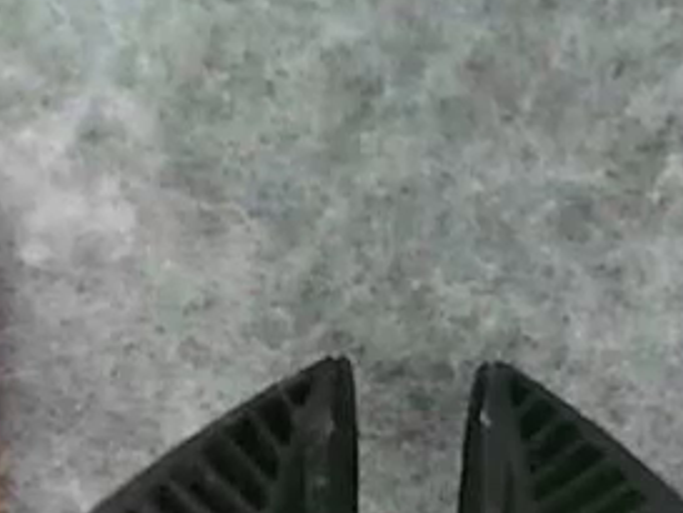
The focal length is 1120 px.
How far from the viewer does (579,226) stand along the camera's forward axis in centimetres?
11.9

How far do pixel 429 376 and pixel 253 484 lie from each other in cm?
2.6

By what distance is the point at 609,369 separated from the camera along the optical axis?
123 mm

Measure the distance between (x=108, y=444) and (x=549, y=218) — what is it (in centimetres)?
5.4

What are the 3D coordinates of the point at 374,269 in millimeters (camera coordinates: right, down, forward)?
(4, 1, 121)

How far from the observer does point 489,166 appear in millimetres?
118

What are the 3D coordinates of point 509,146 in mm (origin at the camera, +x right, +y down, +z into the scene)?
(18, -12, 117)

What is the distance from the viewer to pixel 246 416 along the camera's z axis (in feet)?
0.361

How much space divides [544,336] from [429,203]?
1.9 cm

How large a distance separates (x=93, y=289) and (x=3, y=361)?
13 mm

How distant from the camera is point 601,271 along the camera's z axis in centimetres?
12.0

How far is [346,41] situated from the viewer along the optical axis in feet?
0.379

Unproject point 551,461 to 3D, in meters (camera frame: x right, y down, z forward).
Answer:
(0.020, 0.019, 0.104)

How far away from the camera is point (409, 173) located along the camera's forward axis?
118 mm

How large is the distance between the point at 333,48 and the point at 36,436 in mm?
54

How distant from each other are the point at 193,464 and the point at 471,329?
34mm

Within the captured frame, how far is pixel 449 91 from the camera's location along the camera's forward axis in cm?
11.6

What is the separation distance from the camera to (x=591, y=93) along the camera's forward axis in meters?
0.115
